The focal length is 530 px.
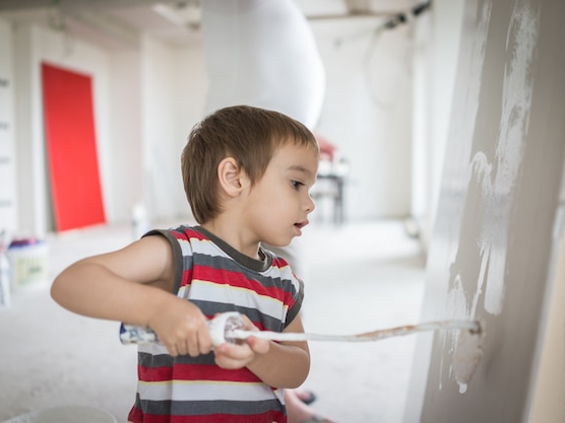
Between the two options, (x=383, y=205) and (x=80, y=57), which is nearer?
(x=80, y=57)

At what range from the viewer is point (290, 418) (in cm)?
124

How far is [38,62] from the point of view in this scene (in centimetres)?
482

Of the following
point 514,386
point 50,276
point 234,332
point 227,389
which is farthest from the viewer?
point 50,276

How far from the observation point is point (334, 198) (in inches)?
220

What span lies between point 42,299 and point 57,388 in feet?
3.89

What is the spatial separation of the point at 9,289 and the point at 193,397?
7.87ft

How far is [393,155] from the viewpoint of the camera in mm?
6587

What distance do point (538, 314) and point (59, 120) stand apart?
5.38m

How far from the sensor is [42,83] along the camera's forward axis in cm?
493

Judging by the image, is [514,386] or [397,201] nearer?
[514,386]

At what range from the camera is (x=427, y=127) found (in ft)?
11.9

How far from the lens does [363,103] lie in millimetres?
6538

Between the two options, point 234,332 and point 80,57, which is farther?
point 80,57

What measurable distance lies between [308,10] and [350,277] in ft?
11.1

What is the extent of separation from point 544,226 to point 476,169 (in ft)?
1.04

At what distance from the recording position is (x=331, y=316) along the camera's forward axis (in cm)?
232

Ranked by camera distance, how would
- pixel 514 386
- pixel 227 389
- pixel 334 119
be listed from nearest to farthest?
pixel 514 386 < pixel 227 389 < pixel 334 119

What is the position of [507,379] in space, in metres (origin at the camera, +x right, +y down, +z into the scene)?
(0.20, 0.15, 0.48)

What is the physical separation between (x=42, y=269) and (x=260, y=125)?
2.49 m

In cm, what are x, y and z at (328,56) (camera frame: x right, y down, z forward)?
(57, -191, 654)

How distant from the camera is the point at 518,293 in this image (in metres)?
0.48

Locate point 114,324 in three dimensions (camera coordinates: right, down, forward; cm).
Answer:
(-71, 47, 222)
